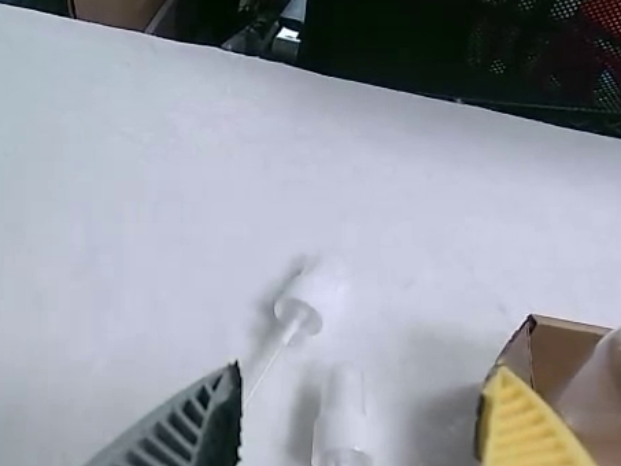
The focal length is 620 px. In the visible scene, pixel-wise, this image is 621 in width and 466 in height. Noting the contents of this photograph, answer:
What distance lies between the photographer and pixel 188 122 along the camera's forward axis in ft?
1.10

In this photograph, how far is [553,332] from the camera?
0.732ft

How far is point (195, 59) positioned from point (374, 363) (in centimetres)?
22.0

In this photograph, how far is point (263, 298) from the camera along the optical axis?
10.70 inches

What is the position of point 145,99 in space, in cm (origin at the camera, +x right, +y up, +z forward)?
(-9.1, 7.4, 34.2)

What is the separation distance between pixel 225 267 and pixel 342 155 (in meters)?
0.10

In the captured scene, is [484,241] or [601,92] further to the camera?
[601,92]

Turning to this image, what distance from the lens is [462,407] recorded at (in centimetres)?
25.5

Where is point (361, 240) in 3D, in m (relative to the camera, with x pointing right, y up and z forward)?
(0.025, -0.004, 0.303)

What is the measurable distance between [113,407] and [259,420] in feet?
0.18

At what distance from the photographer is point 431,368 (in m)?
0.26

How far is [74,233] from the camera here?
0.28m

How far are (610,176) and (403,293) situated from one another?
0.528ft

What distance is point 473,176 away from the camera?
344mm

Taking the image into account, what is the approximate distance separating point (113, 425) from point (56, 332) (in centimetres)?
4.7

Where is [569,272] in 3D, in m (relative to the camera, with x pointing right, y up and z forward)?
(0.125, -0.019, 0.309)

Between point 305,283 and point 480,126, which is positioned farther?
point 480,126

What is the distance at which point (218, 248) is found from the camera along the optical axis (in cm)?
28.5

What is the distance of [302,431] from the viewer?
0.23 m

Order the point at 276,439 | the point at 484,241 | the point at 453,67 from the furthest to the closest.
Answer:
the point at 453,67
the point at 484,241
the point at 276,439

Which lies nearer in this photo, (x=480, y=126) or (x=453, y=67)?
(x=480, y=126)

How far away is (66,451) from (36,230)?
0.341 feet

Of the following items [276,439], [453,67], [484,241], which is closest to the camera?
[276,439]
